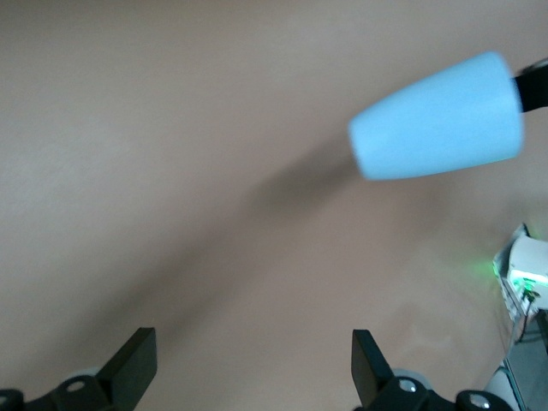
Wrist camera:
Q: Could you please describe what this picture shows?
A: A light blue, cup-like object held by a dark part at the right sits above a plain beige surface, with two black gripper fingers at the bottom and a device with a green glow at the right.
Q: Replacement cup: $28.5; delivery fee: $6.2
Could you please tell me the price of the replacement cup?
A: $28.5
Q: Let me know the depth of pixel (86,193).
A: Estimated at 41.6 centimeters.
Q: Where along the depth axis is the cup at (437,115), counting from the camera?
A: 28.5 centimeters.
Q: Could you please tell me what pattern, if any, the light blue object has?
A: None, it's plain blue
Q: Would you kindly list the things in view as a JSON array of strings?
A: ["light blue cup-like object", "dark part behind the blue object", "two black gripper fingers", "white device with a green light", "cables", "plain beige surface"]
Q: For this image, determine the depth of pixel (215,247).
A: Close to 49.8 centimeters.
